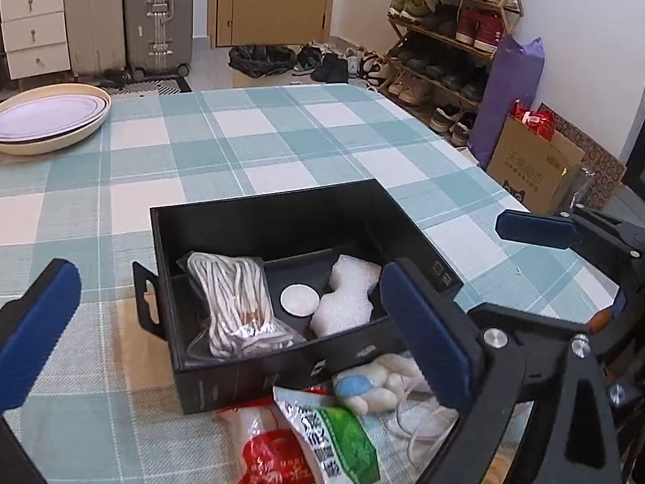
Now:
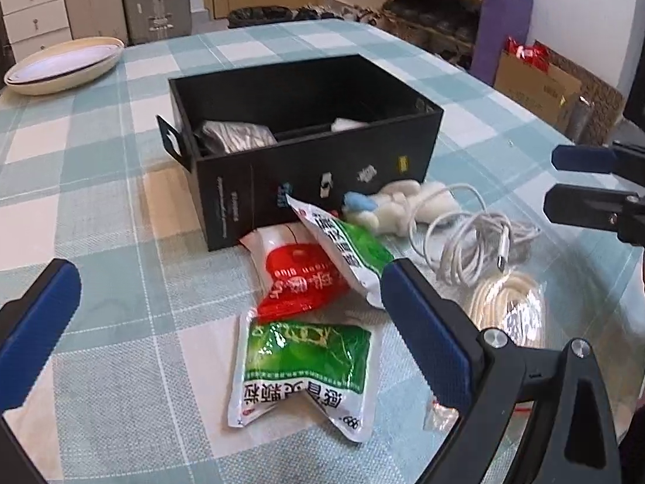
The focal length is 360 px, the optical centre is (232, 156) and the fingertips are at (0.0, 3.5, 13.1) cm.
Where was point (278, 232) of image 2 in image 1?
[260, 416]
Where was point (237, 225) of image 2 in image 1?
[216, 402]
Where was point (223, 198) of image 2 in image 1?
[203, 390]
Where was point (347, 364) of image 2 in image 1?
out of view
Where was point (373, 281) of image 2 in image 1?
out of view
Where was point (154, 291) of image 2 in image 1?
[125, 451]
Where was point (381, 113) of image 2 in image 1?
[388, 251]
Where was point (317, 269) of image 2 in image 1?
[295, 464]
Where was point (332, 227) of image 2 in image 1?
[318, 427]
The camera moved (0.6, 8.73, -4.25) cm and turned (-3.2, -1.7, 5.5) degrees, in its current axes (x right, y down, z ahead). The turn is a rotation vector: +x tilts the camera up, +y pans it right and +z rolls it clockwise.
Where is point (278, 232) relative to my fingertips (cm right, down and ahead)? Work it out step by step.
In image 1: (260, 416)
Lens distortion: too large to triangulate
Depth ≈ 21.1 cm
Right of the camera = (x - centre x) × depth / focal length = (278 - 232) × 21.1 / 360 = 2.7 cm
Down from the camera = (y - centre y) × depth / focal length = (232 - 156) × 21.1 / 360 = 4.5 cm
Offset = (right, down, depth) - fingertips = (2.7, 4.5, 21.1) - (0.0, 3.5, 13.1) = (2.7, 1.0, 8.0) cm
Between the fingers? no
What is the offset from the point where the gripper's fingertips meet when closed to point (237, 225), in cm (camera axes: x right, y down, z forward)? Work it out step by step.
In image 1: (216, 402)
Lens distortion: too large to triangulate
Depth ≈ 22.1 cm
Right of the camera = (x - centre x) × depth / focal length = (237 - 232) × 22.1 / 360 = 0.3 cm
Down from the camera = (y - centre y) × depth / focal length = (225 - 156) × 22.1 / 360 = 4.2 cm
Offset = (right, down, depth) - fingertips = (0.3, 4.2, 22.1) - (0.0, 3.5, 13.1) = (0.3, 0.7, 9.0) cm
Between the fingers? no
